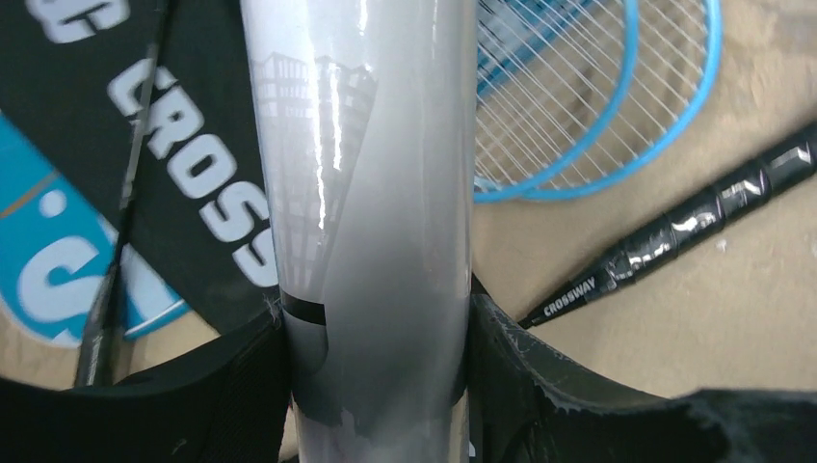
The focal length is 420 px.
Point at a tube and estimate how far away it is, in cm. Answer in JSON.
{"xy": [364, 63], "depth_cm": 8.6}
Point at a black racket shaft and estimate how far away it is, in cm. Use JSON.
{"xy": [781, 168], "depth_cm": 20.3}
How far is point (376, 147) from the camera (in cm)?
9.0
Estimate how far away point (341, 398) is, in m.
0.109
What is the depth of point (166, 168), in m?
0.303
